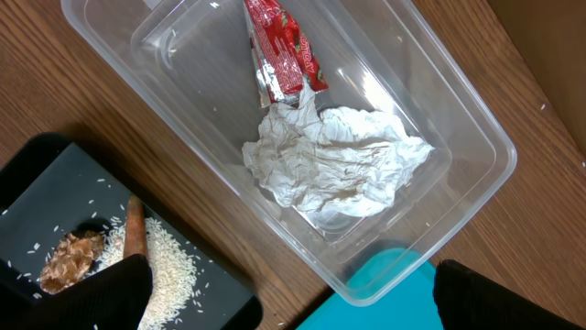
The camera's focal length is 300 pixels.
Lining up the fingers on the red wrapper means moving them 8 mm left and 39 mm up.
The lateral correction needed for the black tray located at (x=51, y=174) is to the left.
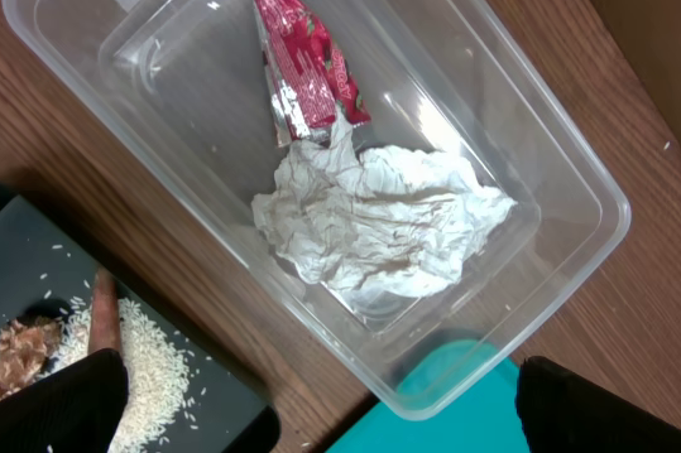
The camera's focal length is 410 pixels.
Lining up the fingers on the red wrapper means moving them 8 mm left and 38 mm up.
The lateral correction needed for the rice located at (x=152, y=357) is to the left.
